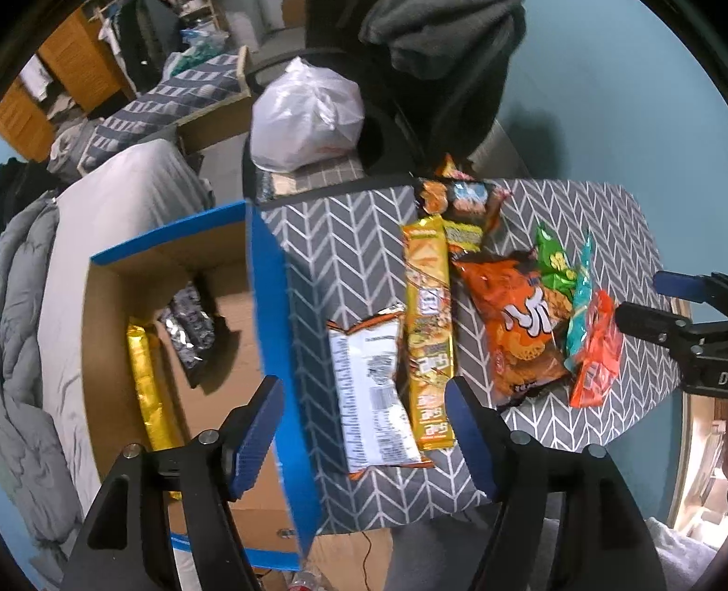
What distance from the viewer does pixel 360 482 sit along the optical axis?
0.831 feet

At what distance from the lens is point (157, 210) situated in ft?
2.479

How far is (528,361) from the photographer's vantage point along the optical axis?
232 mm

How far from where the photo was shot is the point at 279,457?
0.164 m

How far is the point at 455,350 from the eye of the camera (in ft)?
0.943

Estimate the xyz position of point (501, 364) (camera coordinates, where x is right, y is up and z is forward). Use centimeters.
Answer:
(13.2, -6.5, 24.9)

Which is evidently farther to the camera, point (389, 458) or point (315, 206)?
point (315, 206)

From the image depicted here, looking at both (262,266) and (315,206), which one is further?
(315,206)

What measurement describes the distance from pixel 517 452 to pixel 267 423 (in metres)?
0.082

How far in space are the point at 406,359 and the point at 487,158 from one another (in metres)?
0.935

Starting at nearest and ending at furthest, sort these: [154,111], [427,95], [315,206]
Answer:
1. [315,206]
2. [427,95]
3. [154,111]

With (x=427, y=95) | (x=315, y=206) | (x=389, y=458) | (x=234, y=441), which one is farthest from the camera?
(x=427, y=95)

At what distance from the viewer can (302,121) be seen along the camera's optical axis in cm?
48.1

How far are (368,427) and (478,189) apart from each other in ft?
0.824

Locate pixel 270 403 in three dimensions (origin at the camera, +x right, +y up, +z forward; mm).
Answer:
(-34, -39, 96)

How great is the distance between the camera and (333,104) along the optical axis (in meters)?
0.505

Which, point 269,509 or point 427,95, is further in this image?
point 427,95

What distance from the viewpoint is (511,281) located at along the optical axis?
23.5 centimetres

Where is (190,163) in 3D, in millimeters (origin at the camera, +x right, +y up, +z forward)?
(-914, 703, 1211)

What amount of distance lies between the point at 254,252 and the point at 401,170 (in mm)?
496

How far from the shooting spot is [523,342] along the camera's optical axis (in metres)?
0.226

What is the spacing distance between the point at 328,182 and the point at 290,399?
0.450 m

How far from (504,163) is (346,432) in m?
0.927
